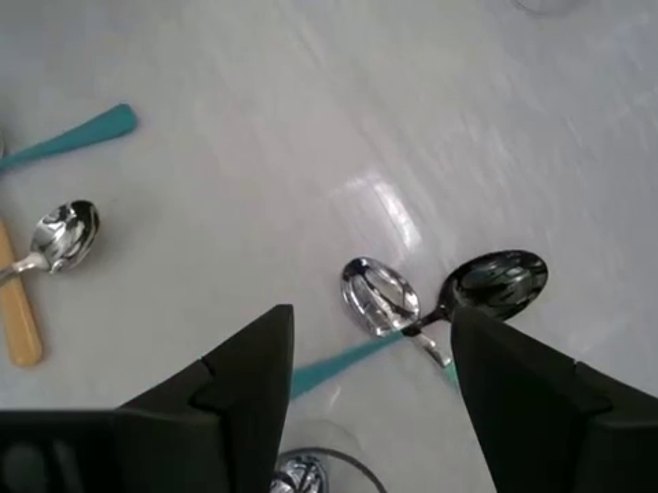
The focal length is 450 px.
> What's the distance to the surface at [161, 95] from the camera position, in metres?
Maybe 0.32 m.
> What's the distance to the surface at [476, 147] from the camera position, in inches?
Around 12 in.
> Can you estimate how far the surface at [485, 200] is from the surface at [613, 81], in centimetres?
roughly 13 cm
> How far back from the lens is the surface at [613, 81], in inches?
Around 12 in.
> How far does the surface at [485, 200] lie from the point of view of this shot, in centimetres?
That's 29 cm.
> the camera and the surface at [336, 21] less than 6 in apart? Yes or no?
No.
